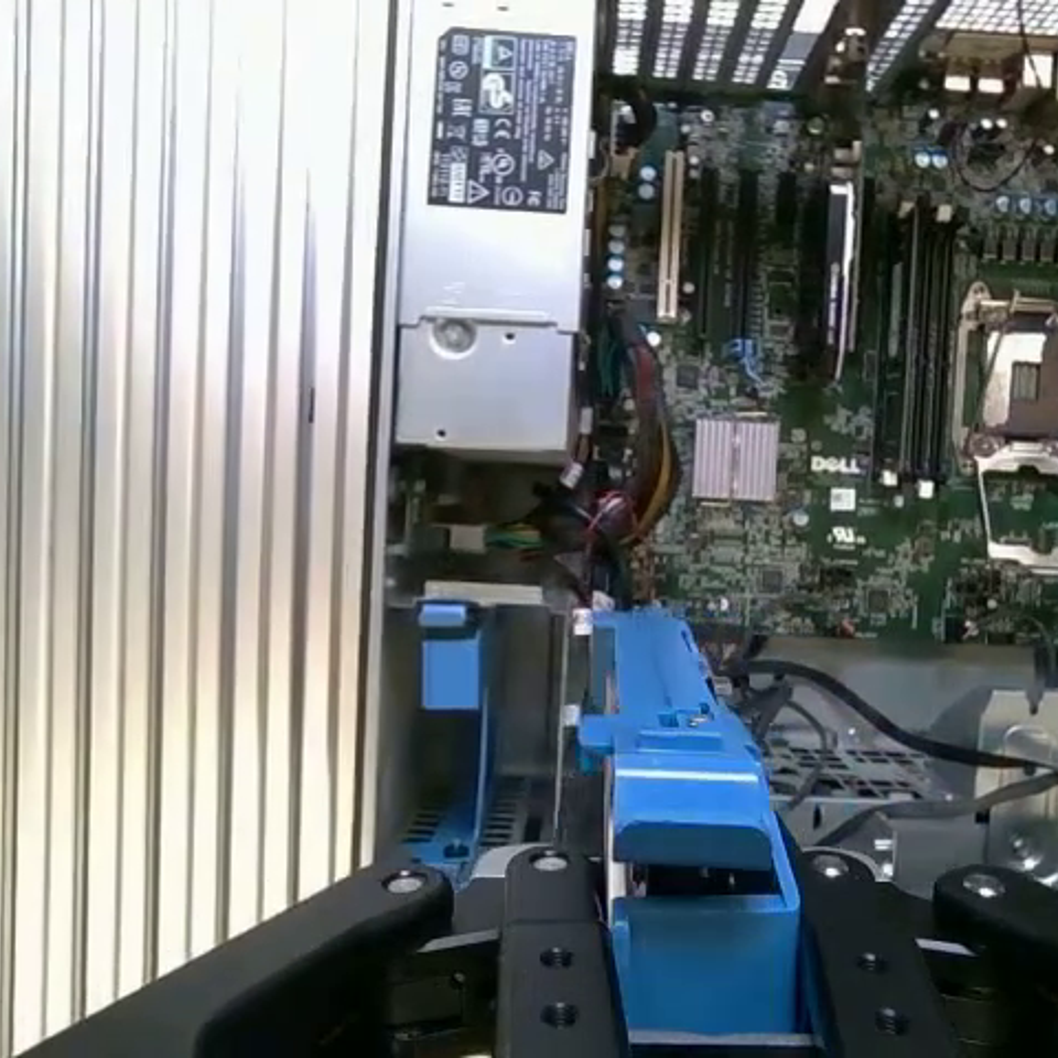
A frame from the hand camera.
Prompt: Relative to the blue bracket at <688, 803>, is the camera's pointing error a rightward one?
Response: no

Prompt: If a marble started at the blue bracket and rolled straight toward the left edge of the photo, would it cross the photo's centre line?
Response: yes

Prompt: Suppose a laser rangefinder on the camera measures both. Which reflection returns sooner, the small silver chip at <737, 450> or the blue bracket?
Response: the blue bracket

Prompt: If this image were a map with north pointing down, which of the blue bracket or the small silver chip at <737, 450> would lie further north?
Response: the blue bracket

